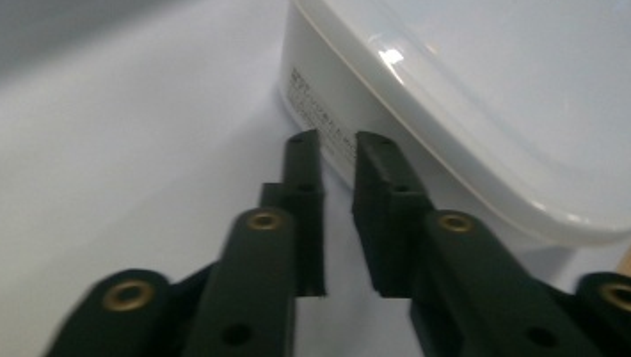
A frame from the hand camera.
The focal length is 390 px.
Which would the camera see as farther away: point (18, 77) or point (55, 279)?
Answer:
Point (18, 77)
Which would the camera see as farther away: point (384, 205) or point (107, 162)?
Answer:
Point (107, 162)
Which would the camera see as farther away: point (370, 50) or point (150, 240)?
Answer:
Point (150, 240)
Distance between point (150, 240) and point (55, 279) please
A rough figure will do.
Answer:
About 28 millimetres
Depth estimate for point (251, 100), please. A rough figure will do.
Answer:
About 150 millimetres
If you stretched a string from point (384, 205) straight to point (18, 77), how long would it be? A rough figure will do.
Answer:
About 136 millimetres
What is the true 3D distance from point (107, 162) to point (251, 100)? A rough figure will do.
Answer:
About 56 millimetres
